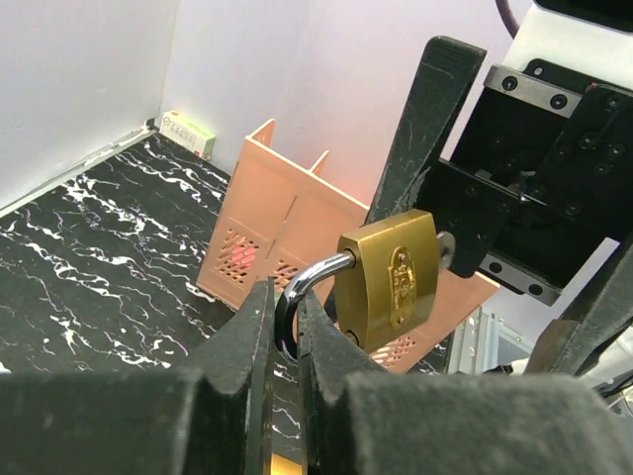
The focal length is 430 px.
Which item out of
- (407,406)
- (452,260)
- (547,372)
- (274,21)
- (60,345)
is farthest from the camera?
(274,21)

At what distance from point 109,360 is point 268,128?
35.4cm

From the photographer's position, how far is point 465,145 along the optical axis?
201 millimetres

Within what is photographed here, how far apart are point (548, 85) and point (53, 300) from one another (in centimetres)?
59.3

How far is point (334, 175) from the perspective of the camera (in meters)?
0.84

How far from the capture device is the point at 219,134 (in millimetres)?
882

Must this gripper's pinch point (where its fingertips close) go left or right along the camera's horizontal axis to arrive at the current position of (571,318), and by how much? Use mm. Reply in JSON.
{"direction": "right", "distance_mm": 102}

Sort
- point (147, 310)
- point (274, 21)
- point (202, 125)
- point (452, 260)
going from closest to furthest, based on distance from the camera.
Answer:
point (452, 260) < point (147, 310) < point (274, 21) < point (202, 125)

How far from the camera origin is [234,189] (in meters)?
0.53

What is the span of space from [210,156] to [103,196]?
259 millimetres

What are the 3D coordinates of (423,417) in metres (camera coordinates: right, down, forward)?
(0.008, 0.013, 0.032)

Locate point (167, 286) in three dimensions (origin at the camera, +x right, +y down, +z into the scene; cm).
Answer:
(-22.5, 7.4, 63.2)

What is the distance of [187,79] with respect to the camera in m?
0.84

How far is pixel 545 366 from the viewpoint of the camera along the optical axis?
5.95 inches

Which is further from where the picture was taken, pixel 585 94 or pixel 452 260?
pixel 452 260

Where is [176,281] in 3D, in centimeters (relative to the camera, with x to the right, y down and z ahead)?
(-21.5, 6.7, 64.4)

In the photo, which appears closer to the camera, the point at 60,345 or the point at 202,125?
the point at 60,345

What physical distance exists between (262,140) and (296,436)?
0.38 m

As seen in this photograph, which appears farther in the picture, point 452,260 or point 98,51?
point 98,51

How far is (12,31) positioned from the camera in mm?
506

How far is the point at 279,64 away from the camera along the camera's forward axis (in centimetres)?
76.3

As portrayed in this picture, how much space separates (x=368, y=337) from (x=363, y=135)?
66.3cm

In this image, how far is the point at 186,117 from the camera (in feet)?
2.92

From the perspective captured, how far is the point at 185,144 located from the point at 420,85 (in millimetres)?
785

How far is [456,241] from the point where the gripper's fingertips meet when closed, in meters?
0.10

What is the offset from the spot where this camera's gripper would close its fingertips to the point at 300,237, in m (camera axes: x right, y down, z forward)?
(-0.010, -0.020, 0.379)

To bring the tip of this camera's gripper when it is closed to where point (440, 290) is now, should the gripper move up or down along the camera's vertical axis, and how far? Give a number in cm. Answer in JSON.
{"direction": "down", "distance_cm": 4.2}
